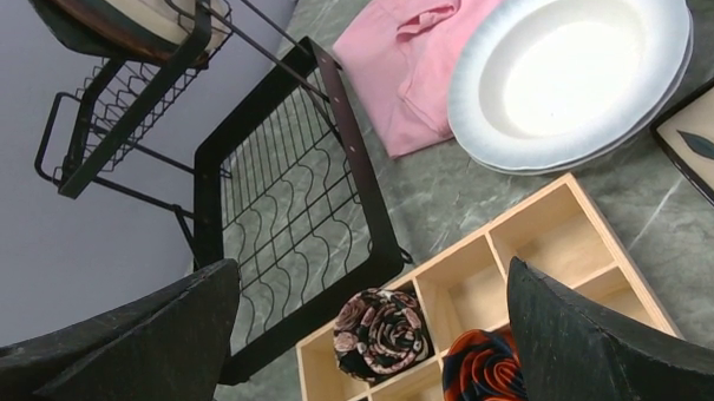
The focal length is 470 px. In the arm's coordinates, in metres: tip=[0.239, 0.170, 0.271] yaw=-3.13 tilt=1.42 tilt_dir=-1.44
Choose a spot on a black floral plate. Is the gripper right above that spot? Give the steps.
Black floral plate: at (706, 133)
Spot straight below the gripper: (606, 373)
Offset right in the picture ≈ 0.102 m
Offset up in the picture ≈ 0.158 m
Picture right, in the arm's axes = (cos(yaw), sin(yaw)) = (cos(-3.13), sin(-3.13)) = (-1.000, -0.012)
Picture up, in the arm's axes = (-sin(yaw), cos(yaw)) = (0.012, -1.000)
Move = offset right · picture right + offset up · picture up = 0.102 · (-1.000, -0.012) + 0.158 · (0.012, -1.000) = (-0.100, -0.159) m
Goal = tip + move = (0.239, 0.170) + (-0.100, -0.159) = (0.139, 0.011) m
Distance to move = √((-0.100)² + (-0.159)²) = 0.188 m
Lined up (within 0.02 m)? 0.188 ≥ 0.02, so no
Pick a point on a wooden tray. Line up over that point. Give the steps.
Wooden tray: at (555, 230)
Spot straight below the gripper: (606, 373)
Offset right in the picture ≈ -0.022 m
Offset up in the picture ≈ 0.121 m
Picture right, in the arm's axes = (cos(yaw), sin(yaw)) = (cos(-3.13), sin(-3.13)) = (-1.000, -0.012)
Picture up, in the arm's axes = (-sin(yaw), cos(yaw)) = (0.012, -1.000)
Move = offset right · picture right + offset up · picture up = -0.022 · (-1.000, -0.012) + 0.121 · (0.012, -1.000) = (0.023, -0.121) m
Goal = tip + move = (0.239, 0.170) + (0.023, -0.121) = (0.262, 0.049) m
Distance to move = √(0.023² + (-0.121)²) = 0.123 m
Lined up to begin with (within 0.02 m)? 0.123 ≥ 0.02, so no
